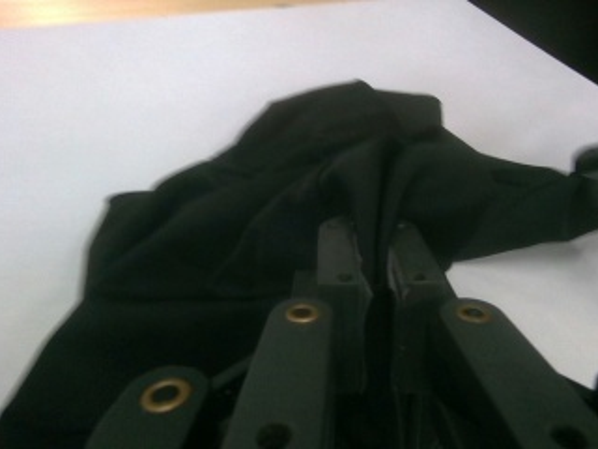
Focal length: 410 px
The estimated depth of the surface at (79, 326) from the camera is 16.9 centimeters.
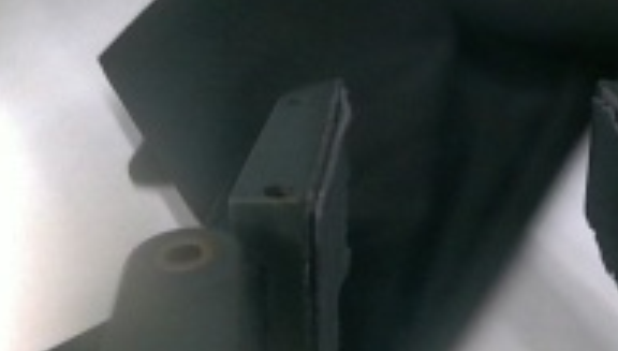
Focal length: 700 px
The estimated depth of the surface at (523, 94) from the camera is 13.8 centimeters.
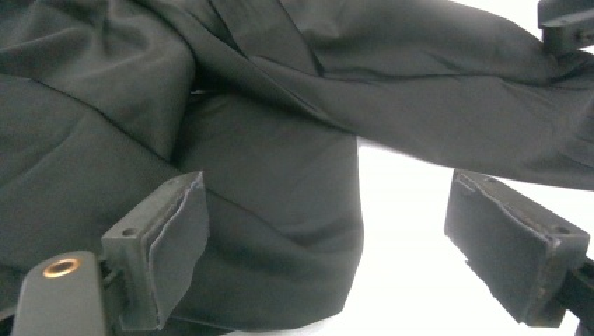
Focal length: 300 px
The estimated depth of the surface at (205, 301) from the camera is 10.3 centimeters.
